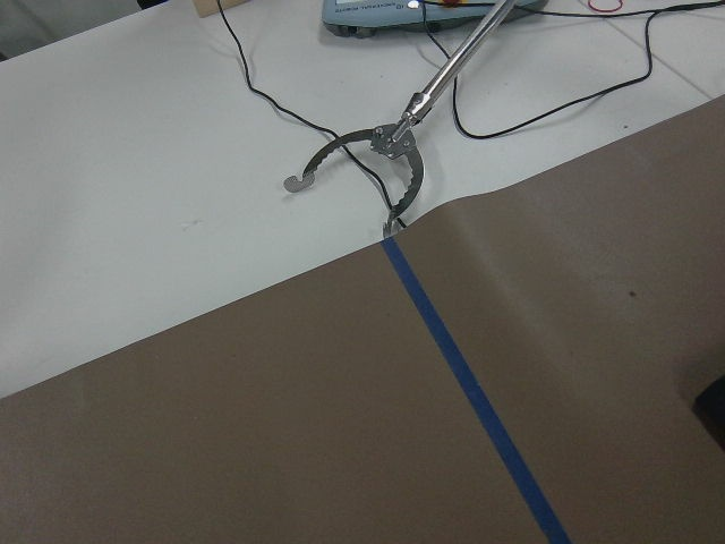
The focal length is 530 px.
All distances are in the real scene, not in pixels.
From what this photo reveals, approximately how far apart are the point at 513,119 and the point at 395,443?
1.378 feet

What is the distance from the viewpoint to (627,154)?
39.7 centimetres

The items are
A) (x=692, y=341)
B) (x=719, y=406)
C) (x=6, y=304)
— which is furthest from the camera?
(x=6, y=304)

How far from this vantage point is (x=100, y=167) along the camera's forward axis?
25.29 inches

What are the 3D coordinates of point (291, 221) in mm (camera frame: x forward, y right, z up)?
(548, -74, 56)

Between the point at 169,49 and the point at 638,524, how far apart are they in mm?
802

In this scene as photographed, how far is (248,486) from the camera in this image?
30.3 centimetres

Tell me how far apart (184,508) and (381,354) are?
146 mm

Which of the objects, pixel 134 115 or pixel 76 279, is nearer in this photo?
pixel 76 279

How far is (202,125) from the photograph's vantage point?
0.661 meters

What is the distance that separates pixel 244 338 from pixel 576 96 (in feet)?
1.538

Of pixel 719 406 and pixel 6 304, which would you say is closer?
pixel 719 406

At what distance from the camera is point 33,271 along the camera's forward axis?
1.835ft

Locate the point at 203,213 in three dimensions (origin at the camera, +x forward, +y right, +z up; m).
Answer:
(0.573, -0.174, 0.067)

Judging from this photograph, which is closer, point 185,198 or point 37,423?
point 37,423

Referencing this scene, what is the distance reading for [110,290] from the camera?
53.0 centimetres

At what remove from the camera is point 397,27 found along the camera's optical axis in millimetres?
715

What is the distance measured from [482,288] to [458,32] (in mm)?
473

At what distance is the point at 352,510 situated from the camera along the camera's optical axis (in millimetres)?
288

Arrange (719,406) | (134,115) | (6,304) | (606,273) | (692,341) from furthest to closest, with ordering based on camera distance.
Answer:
(134,115) > (6,304) > (606,273) > (692,341) > (719,406)

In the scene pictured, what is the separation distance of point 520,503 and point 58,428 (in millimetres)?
289

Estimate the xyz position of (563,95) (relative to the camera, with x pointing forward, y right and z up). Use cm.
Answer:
(60.0, 22.8, 20.4)

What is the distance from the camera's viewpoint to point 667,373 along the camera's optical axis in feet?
0.996
